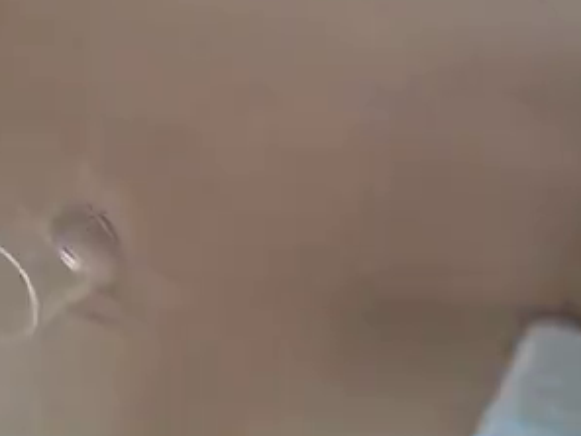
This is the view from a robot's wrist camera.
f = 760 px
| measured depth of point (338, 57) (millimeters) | 449 |
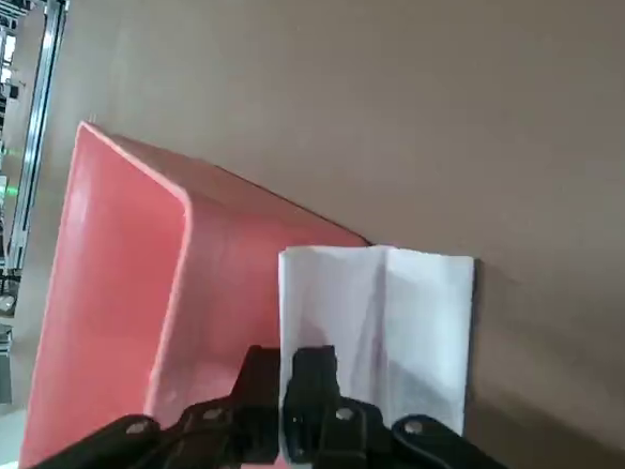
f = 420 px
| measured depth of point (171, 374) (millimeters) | 150 |
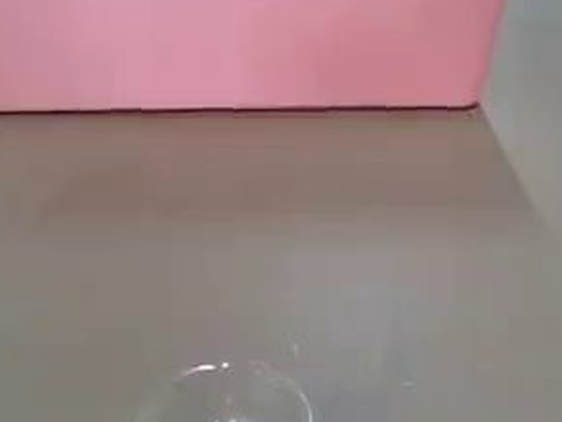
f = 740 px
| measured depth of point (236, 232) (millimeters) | 313 |
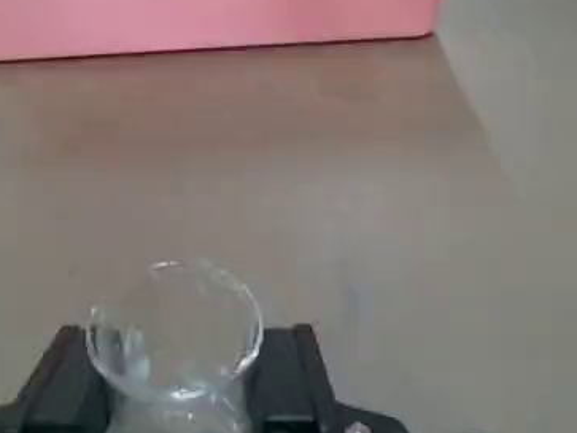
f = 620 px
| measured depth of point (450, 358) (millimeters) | 208 |
